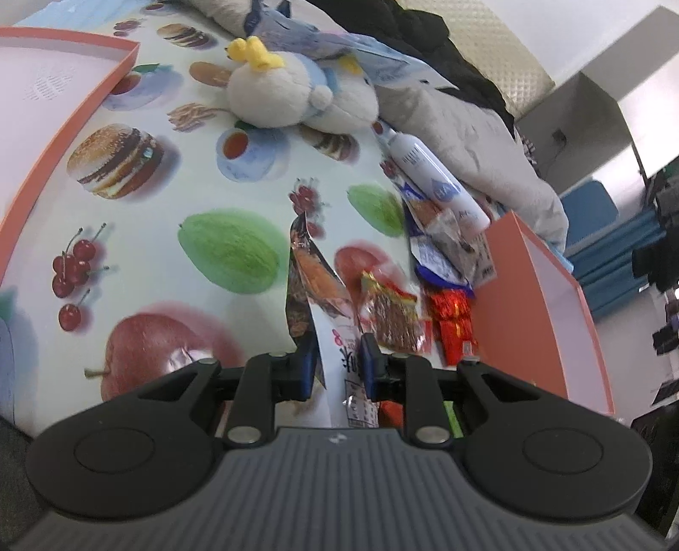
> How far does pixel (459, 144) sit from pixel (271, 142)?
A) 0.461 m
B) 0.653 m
A) 0.461 m
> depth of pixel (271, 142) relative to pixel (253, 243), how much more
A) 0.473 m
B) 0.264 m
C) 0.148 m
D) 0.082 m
D) 0.082 m
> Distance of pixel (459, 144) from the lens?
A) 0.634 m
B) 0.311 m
A) 0.634 m
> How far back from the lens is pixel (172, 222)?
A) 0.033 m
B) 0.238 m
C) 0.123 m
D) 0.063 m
B) 0.238 m
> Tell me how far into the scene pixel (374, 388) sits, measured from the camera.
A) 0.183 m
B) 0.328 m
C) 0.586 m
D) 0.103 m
D) 0.103 m
